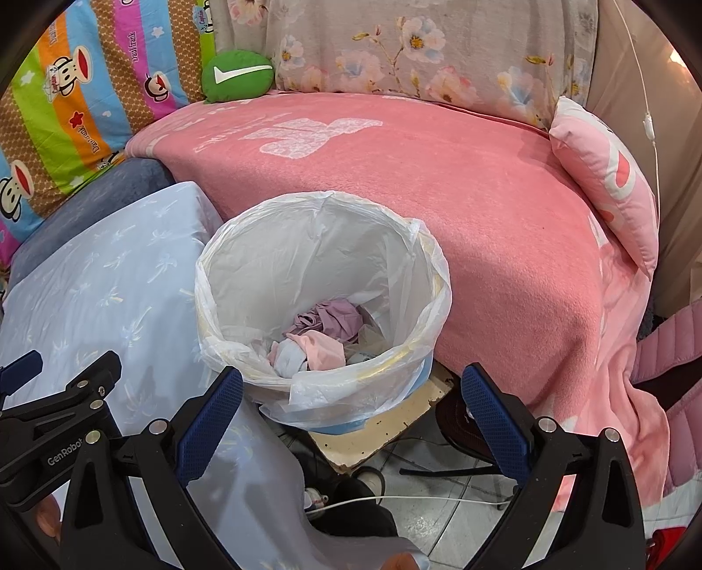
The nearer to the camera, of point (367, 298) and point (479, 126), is point (367, 298).
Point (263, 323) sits 39.3 cm from the camera.
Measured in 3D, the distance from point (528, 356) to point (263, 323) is 37.0 cm.
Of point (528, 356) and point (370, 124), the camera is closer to point (528, 356).
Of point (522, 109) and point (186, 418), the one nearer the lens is point (186, 418).
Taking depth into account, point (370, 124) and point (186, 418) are 60.4 cm apart.
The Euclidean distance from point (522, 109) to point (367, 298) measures 75.4 cm.
